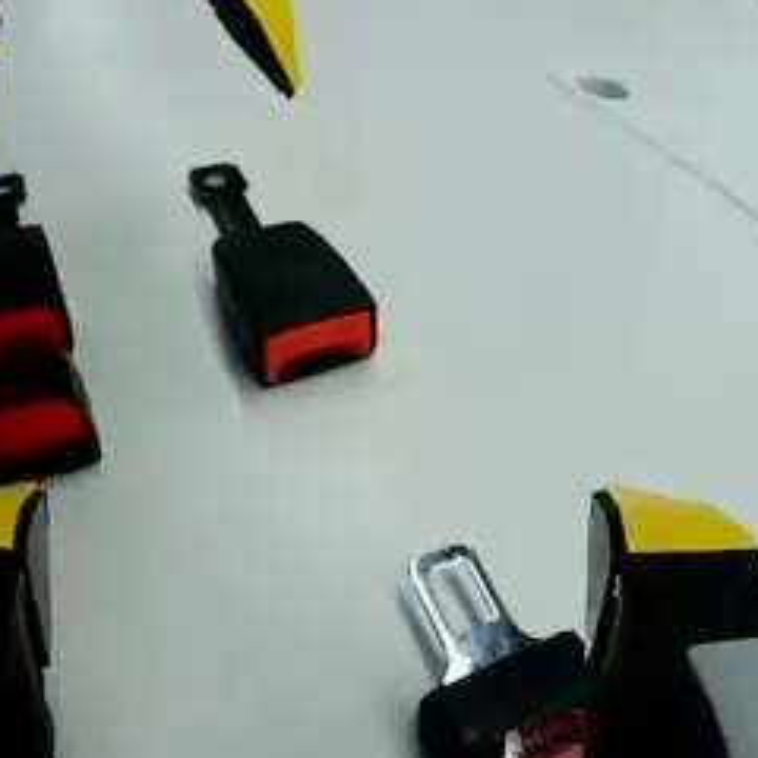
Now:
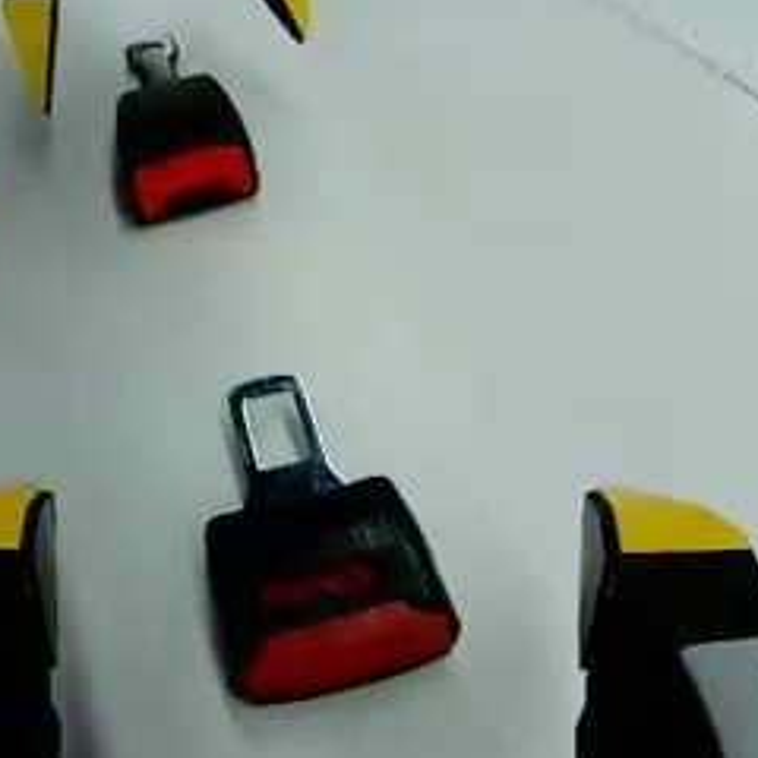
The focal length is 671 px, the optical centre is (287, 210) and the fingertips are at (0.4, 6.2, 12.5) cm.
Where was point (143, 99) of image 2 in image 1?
[239, 247]
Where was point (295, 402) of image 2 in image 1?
[472, 567]
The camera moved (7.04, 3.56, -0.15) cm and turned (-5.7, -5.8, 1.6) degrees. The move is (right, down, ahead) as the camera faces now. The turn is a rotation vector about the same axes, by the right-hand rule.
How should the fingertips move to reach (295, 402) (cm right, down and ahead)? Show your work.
Match in image 1: (472, 567)
Lens distortion: too large to triangulate
Depth ≈ 18.1 cm
Right of the camera = (x - centre x) × depth / focal length = (295 - 287) × 18.1 / 671 = 0.2 cm
Down from the camera = (y - centre y) × depth / focal length = (402 - 210) × 18.1 / 671 = 5.2 cm
Offset = (right, down, depth) - fingertips = (0.2, 5.2, 18.1) - (0.4, 6.2, 12.5) = (-0.2, -1.0, 5.6) cm
Between the fingers? no
